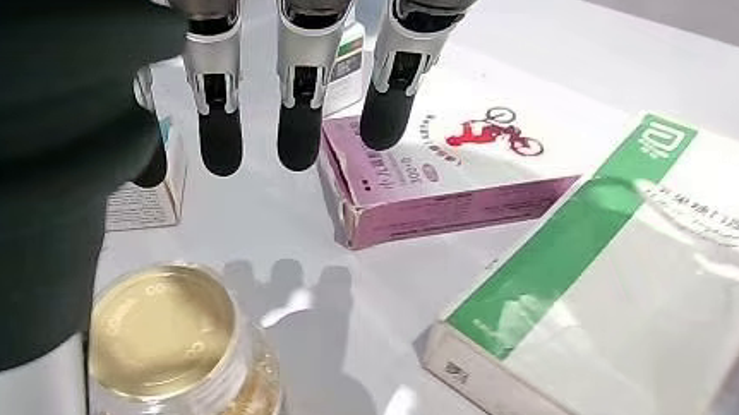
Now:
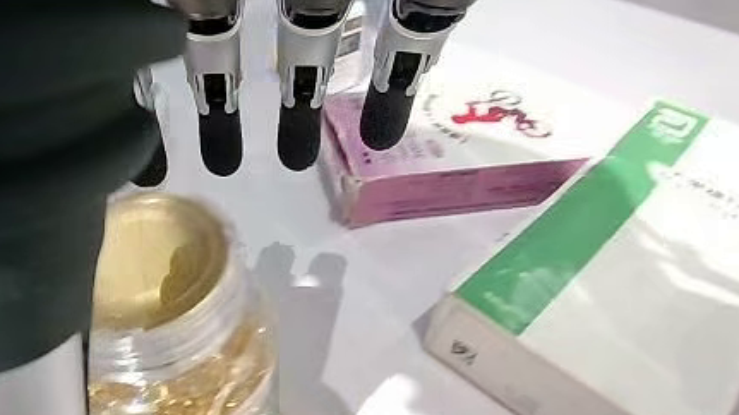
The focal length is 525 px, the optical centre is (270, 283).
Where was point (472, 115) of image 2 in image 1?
[467, 136]
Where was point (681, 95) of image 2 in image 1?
[674, 108]
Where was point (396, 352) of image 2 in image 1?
[398, 367]
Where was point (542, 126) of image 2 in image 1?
[535, 144]
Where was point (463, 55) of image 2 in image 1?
[459, 77]
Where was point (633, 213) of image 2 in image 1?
[617, 234]
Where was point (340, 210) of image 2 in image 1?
[343, 232]
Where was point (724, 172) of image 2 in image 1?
[708, 187]
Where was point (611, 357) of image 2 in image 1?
[590, 377]
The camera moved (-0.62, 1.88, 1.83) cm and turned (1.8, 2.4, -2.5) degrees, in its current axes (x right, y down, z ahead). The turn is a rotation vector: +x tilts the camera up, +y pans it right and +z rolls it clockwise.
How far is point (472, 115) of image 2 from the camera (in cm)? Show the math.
Match in image 1: (467, 136)
Lens distortion: small
Without the rotation = (467, 136) rotated by (-1.8, -2.4, 2.5) degrees = (447, 164)
Disparity in y = 164 - 115 = 49 px
Pixels from centre = 164 - 283 = -119 px
Depth = (focal length * move down - pixels from centre * move ahead) / disparity = (525 * 1.88 - (-119) * 1.83) / 49 = (987 - (-217.77)) / 49 = 1204.77 / 49 = 24.6 cm
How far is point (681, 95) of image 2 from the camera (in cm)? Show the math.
Match in image 1: (674, 108)
Lens distortion: small
Without the rotation = (674, 108) rotated by (-1.8, -2.4, 2.5) degrees = (643, 148)
Disparity in y = 148 - 95 = 53 px
Pixels from centre = 148 - 283 = -135 px
Depth = (focal length * move down - pixels from centre * move ahead) / disparity = (525 * 1.88 - (-135) * 1.83) / 53 = (987 - (-247.05)) / 53 = 1234.05 / 53 = 23.3 cm
